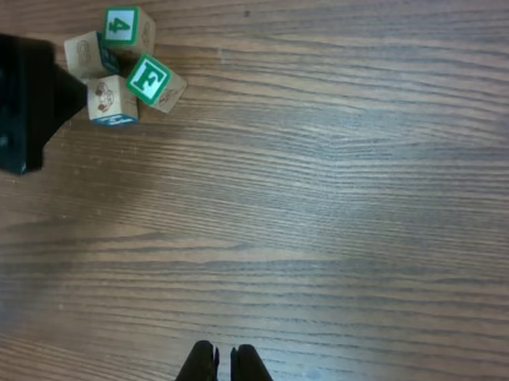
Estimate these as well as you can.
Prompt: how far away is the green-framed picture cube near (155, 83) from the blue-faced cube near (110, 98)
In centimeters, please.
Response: 3.9 centimeters.

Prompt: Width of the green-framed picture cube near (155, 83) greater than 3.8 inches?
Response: No.

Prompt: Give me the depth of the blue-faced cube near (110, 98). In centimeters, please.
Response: 30.9 centimeters.

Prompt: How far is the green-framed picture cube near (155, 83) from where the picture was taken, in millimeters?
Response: 298 millimeters.

